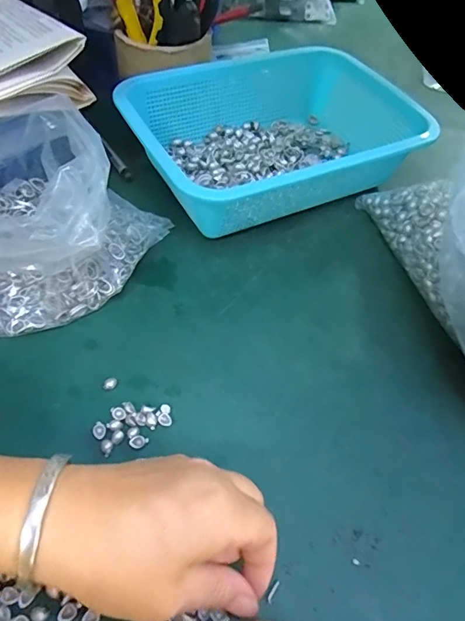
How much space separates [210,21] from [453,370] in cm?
38.9

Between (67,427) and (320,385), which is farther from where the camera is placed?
(320,385)

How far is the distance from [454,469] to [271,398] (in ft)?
0.415

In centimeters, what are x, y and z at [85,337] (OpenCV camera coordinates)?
(-10.9, 2.0, 33.7)

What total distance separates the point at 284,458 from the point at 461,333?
0.495 ft

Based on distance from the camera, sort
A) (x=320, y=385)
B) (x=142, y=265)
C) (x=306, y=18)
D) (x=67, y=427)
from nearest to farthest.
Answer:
(x=67, y=427)
(x=320, y=385)
(x=142, y=265)
(x=306, y=18)

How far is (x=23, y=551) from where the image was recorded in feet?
0.593

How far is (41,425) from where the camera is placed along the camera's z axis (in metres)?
0.292

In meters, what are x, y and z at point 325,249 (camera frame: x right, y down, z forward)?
(0.084, -0.055, 0.411)

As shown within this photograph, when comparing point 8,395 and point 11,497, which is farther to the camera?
point 8,395

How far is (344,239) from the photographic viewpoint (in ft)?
1.385

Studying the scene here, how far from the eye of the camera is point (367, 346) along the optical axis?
0.349m

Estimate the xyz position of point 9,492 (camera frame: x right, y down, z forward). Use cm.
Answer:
(-9.3, 7.6, 19.0)

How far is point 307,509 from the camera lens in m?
0.274

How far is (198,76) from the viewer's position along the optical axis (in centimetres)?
44.8

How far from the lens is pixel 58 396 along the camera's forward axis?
305 mm

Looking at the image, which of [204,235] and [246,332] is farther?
[204,235]

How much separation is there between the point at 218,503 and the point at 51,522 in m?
0.069

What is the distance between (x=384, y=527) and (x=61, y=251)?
267mm

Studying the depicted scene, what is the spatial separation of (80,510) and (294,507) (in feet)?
0.451

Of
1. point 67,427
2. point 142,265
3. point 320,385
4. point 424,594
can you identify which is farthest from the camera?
point 142,265

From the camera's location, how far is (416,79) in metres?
0.612

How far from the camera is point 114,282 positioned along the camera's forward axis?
13.99 inches
